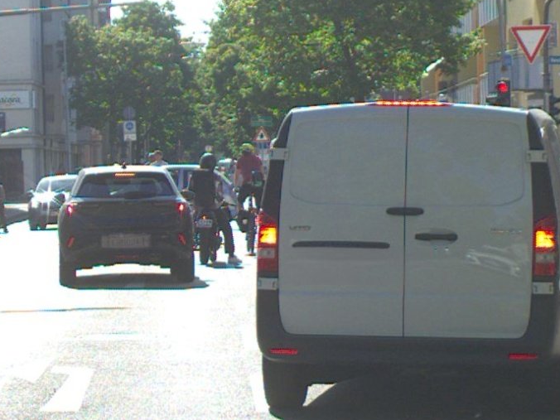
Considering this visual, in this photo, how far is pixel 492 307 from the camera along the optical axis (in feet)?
53.8

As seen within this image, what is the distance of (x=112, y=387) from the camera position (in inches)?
779

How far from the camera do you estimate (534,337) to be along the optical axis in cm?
1636

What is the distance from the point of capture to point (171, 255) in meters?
36.7

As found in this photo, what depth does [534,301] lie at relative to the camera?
1636 centimetres

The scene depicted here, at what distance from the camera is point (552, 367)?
16299 mm
